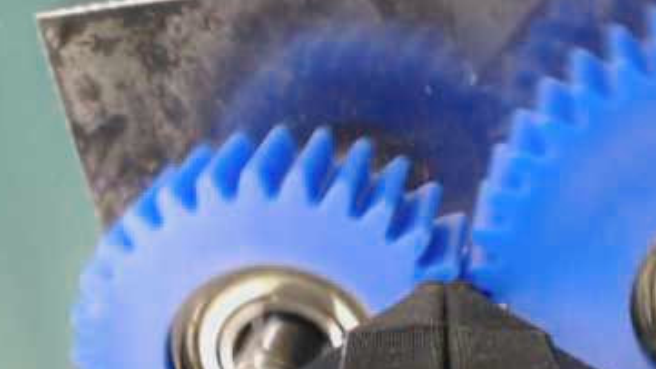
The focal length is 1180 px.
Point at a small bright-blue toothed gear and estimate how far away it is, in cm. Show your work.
Location: (238, 206)
Edges: (76, 363), (408, 163)
Size in pixels = sqrt((408 - 76)^2 + (363 - 163)^2) = 388 px
Actual size ≈ 6.0 cm
Distance = focal length * actual size / size in pixels = 1180 * 6.0 / 388 = 18.2 cm
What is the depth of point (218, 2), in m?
0.197
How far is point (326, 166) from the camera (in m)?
0.173
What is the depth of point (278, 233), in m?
0.168
